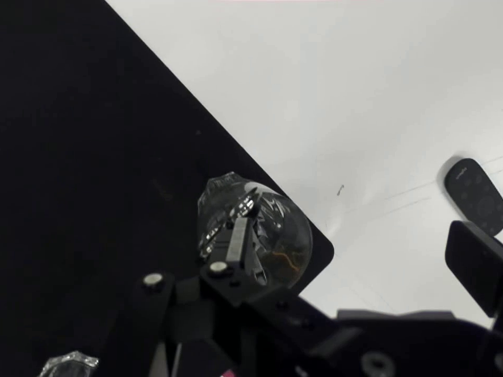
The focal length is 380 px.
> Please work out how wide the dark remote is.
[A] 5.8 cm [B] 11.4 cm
A
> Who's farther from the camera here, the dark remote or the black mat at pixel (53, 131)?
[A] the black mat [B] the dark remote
B
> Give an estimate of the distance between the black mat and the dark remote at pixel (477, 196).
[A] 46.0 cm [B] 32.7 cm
A
